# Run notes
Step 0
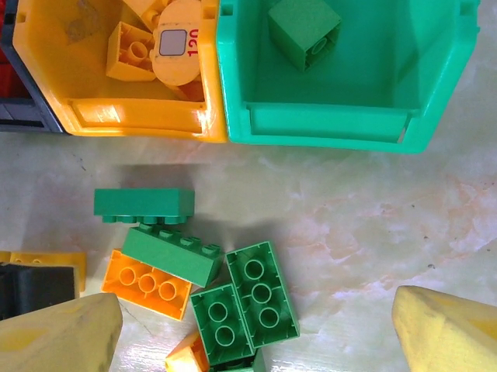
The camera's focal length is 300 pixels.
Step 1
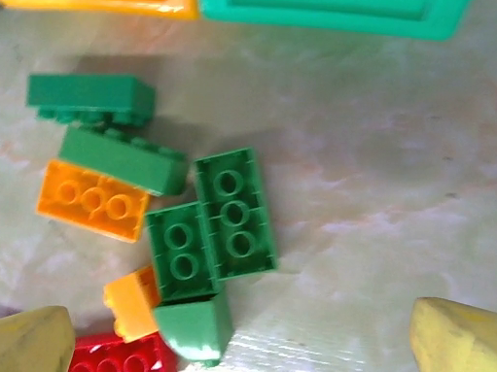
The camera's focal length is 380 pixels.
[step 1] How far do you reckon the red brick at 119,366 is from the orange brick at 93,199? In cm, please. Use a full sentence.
From the red brick at 119,366 to the orange brick at 93,199 it is 9.1 centimeters.
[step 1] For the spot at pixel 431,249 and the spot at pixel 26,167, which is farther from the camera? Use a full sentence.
From the camera's viewpoint, the farther of the spot at pixel 431,249 and the spot at pixel 26,167 is the spot at pixel 26,167.
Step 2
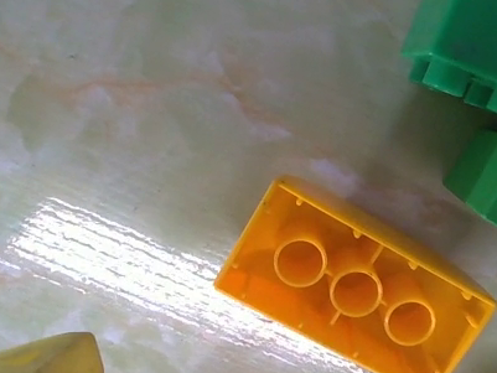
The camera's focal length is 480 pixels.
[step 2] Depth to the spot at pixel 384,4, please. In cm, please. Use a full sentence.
The z-distance from the camera to the spot at pixel 384,4 is 12.1 centimeters.
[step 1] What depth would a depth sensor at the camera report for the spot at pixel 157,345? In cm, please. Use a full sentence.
The spot at pixel 157,345 is at a depth of 19.7 centimeters.
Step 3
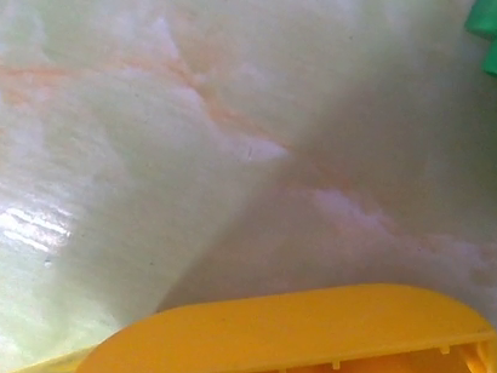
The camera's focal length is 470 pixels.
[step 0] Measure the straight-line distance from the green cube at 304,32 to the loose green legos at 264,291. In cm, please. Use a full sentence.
The distance separating the green cube at 304,32 and the loose green legos at 264,291 is roughly 17.0 centimeters.
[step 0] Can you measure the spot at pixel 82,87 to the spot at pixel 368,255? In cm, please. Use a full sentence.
The distance separating the spot at pixel 82,87 and the spot at pixel 368,255 is roughly 23.5 centimeters.
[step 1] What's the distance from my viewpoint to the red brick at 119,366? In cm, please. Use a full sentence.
The range from the camera to the red brick at 119,366 is 20.2 centimeters.
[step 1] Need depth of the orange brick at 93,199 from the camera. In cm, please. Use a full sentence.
The estimated depth of the orange brick at 93,199 from the camera is 20.9 centimeters.
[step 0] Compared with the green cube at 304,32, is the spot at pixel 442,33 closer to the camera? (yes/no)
yes
